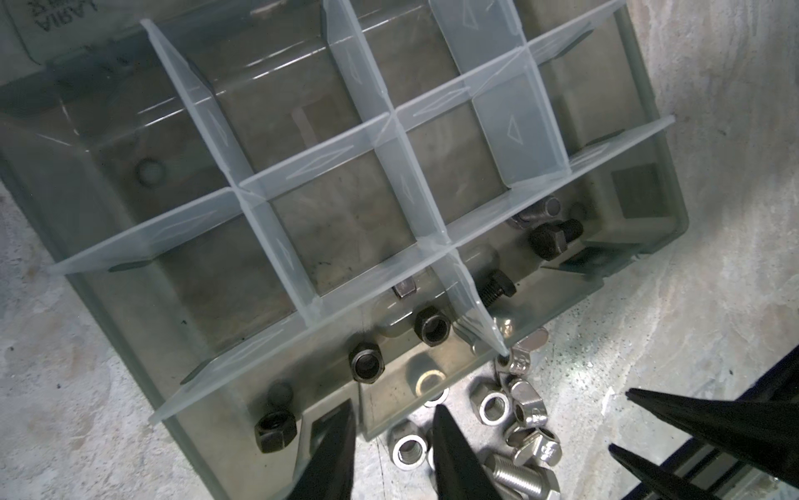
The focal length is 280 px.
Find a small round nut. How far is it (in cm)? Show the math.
Pixel: (489, 400)
Opposite edges: (476, 416), (502, 391)
Apparent size = √((502 - 476)² + (416 - 391)²) = 36 px
Actual size ≈ 2.4 cm
Distance = focal length × actual size / apparent size = 280 × 2.4 / 36 = 18.7 cm
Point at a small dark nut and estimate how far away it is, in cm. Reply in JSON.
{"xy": [276, 428], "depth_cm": 16.0}
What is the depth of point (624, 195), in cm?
19.6
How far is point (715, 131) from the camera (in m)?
0.233
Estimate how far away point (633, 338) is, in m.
0.232
